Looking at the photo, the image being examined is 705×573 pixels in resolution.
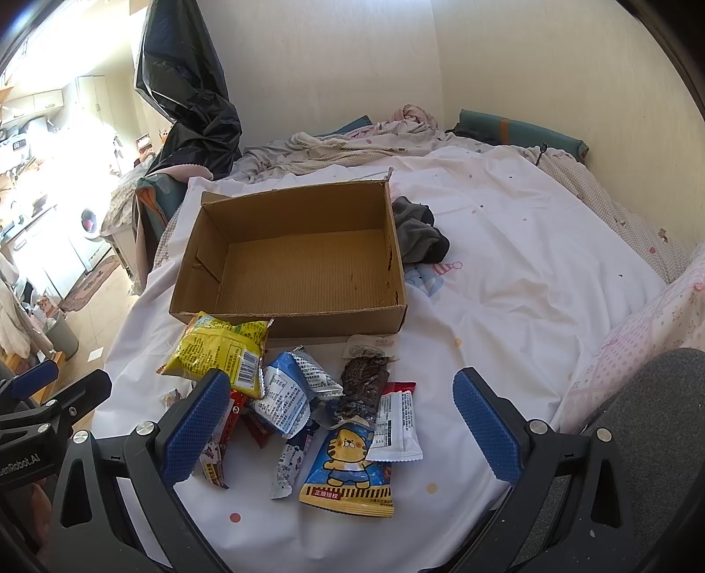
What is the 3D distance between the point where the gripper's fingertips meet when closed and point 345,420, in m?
0.12

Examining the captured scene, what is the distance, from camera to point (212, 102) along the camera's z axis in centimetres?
83.6

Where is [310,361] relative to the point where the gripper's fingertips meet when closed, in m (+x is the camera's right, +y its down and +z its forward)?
(-0.029, 0.025, 0.111)

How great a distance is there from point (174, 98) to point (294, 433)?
1.28 meters

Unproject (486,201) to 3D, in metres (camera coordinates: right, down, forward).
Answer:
(0.364, -0.231, 0.587)

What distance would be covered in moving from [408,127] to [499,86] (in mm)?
657

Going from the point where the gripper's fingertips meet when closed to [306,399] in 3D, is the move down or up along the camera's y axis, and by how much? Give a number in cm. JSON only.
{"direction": "down", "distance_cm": 5.6}

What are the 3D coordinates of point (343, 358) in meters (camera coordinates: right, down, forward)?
(0.003, 0.077, 0.317)

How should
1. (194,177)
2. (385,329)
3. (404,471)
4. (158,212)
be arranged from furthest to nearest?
(194,177) → (158,212) → (385,329) → (404,471)

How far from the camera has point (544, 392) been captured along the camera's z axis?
0.703 ft

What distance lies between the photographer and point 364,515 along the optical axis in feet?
0.52

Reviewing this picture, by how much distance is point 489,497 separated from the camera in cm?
15.8

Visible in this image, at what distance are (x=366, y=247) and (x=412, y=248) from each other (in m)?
0.08

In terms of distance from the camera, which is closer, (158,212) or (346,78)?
(158,212)

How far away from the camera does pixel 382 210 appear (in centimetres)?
38.8

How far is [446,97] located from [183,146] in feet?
5.51

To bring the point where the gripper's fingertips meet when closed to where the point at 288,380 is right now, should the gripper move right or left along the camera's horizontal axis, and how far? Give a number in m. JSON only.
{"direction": "left", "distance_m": 0.046}

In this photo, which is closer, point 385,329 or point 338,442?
point 338,442

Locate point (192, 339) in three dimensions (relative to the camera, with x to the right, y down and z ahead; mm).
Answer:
(-141, 44, 229)

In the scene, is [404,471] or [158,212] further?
[158,212]

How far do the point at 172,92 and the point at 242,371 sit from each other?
1.23 metres

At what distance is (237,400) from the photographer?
208 millimetres

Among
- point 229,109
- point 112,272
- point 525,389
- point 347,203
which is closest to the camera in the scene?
point 525,389

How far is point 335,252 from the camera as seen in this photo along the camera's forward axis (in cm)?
41.6

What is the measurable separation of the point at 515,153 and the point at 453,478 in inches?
35.31

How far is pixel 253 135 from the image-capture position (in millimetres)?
1509

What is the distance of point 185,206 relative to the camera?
61.0 centimetres
